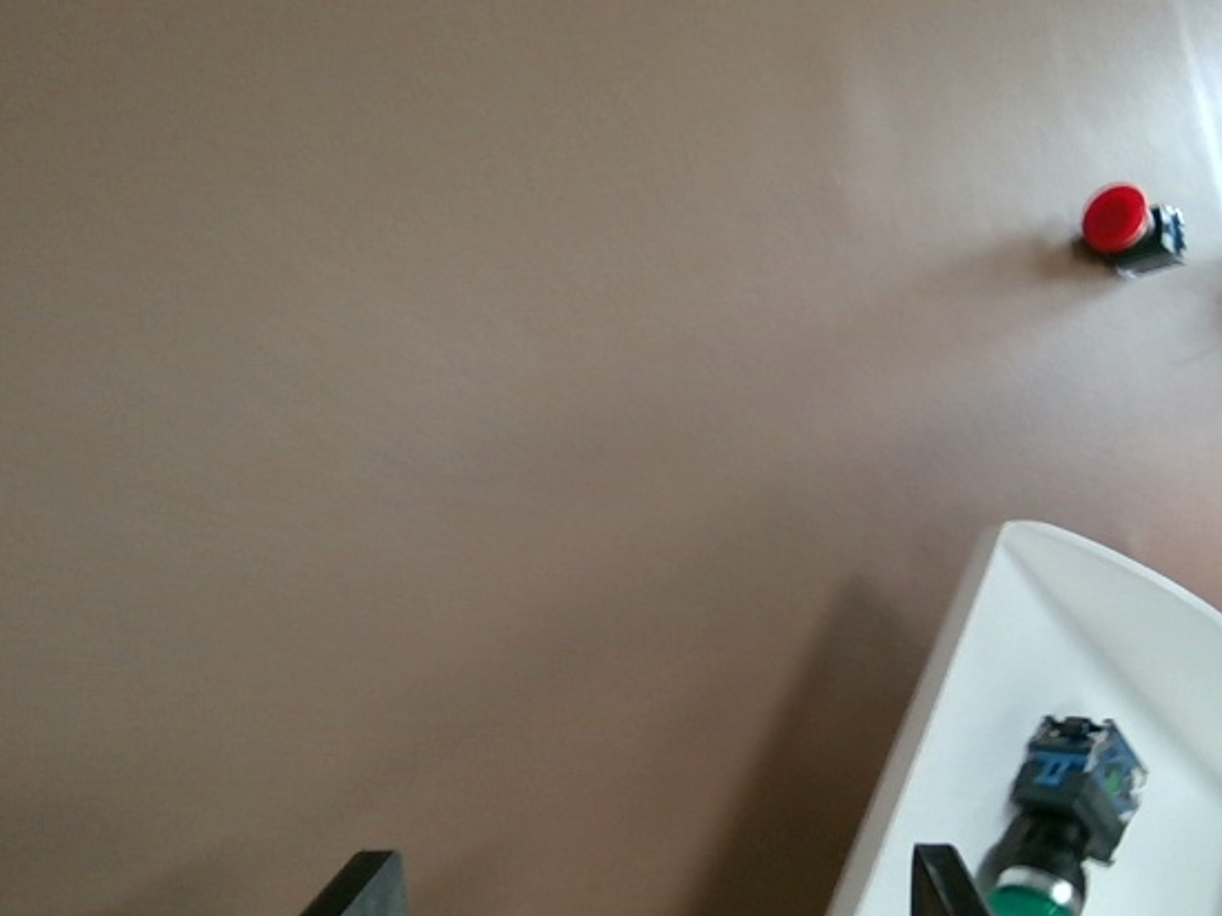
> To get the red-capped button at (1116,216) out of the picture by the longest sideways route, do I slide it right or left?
left
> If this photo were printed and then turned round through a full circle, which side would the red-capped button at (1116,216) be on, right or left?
right
